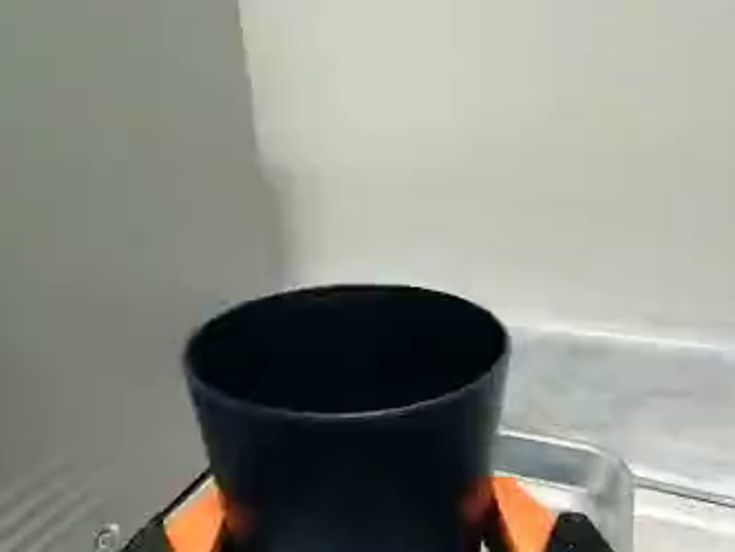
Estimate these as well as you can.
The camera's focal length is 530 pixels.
From the camera, how far is the spot at (153, 508) (inches)? Answer in a sentence.
Answer: From where the picture was taken, the spot at (153, 508) is about 10.4 inches away.
How far does the camera sit from the spot at (34, 349) (inches)? Answer in a sentence.
Answer: The distance from the camera to the spot at (34, 349) is 8.1 inches.
What depth does the camera see the spot at (73, 517) at (inches)? Answer in a sentence.
Answer: The distance from the camera to the spot at (73, 517) is 8.7 inches.
